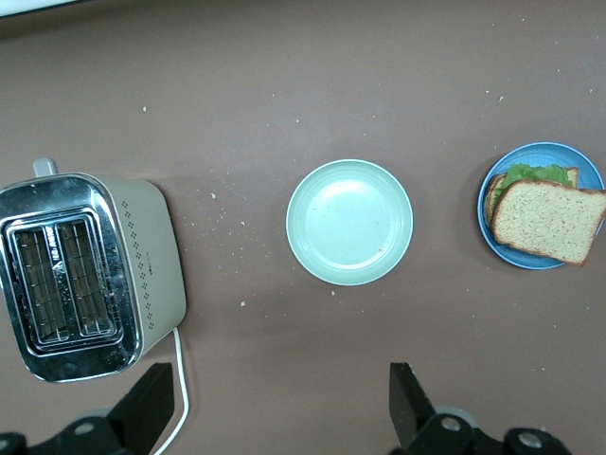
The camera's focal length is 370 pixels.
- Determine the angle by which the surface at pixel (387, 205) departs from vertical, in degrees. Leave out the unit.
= 76
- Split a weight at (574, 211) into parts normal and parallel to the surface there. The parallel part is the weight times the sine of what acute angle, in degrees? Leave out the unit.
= 12
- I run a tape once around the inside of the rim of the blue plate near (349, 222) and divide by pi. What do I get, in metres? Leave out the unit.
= 0.186
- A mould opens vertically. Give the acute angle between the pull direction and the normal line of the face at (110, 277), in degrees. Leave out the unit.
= 9
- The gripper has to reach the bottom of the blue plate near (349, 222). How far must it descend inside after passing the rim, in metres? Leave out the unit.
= 0.015
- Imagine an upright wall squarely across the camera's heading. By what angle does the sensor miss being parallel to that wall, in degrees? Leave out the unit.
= 86
